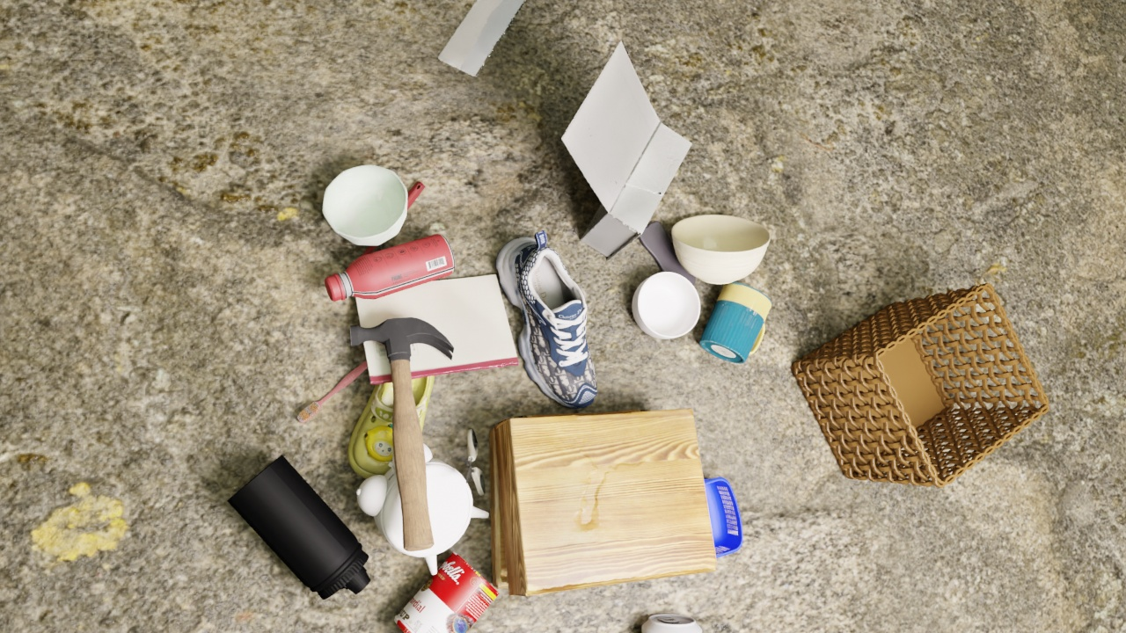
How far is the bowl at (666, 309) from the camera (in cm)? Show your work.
Endpoints: (631, 305), (701, 305)
Actual span ≈ 10.9 cm
Apparent span = 701 - 631 = 70 px
Focal length ≈ 810 px
Depth = focal length · actual span / apparent span = 810 · 10.9 / 70 = 126.1 cm
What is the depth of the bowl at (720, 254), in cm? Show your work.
Endpoints: (671, 240), (770, 240)
Actual span ≈ 15.5 cm
Apparent span = 770 - 671 = 99 px
Depth = focal length · actual span / apparent span = 810 · 15.5 / 99 = 126.8 cm
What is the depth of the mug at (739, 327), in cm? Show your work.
Endpoints: (752, 287), (723, 359)
Actual span ≈ 12.5 cm
Apparent span = √((752 - 723)² + (359 - 287)²) = 78 px
Depth = focal length · actual span / apparent span = 810 · 12.5 / 78 = 129.8 cm
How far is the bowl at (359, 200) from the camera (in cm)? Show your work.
Endpoints: (322, 206), (408, 206)
Actual span ≈ 12.0 cm
Apparent span = 408 - 322 = 86 px
Depth = focal length · actual span / apparent span = 810 · 12.0 / 86 = 113.0 cm
